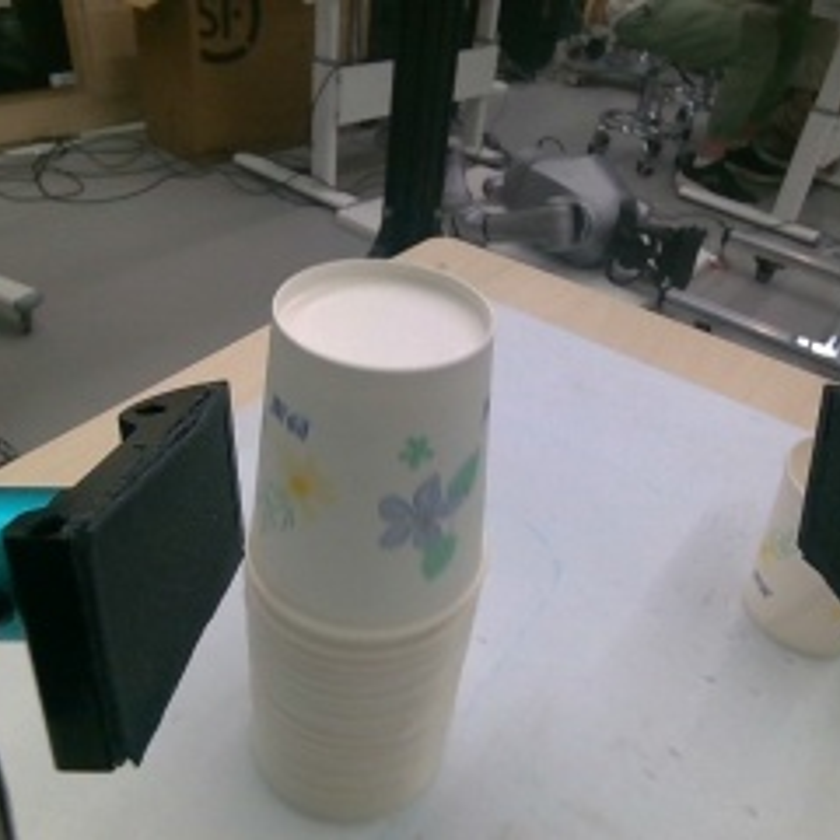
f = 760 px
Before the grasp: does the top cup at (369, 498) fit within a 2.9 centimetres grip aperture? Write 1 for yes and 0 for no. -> 0
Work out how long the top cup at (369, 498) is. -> about 9.9 centimetres
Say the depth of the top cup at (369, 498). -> about 18.3 centimetres
